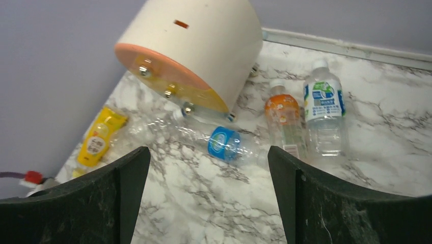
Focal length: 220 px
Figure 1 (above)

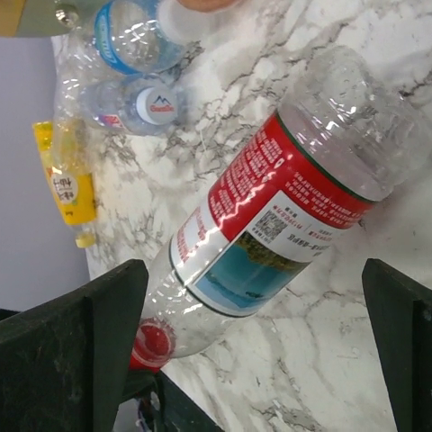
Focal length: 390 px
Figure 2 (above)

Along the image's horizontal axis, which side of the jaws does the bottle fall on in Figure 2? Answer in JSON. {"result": "right"}
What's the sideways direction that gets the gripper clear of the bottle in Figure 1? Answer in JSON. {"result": "left"}
